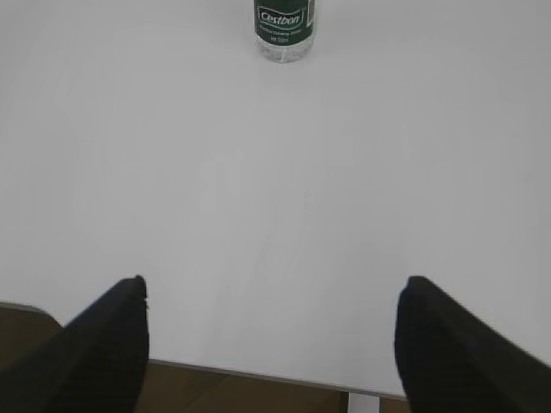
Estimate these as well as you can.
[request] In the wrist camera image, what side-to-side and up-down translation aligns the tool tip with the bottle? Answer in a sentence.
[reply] Translate 0.020 m to the right and 0.035 m up.
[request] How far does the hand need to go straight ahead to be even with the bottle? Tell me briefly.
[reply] Looks like 0.361 m.
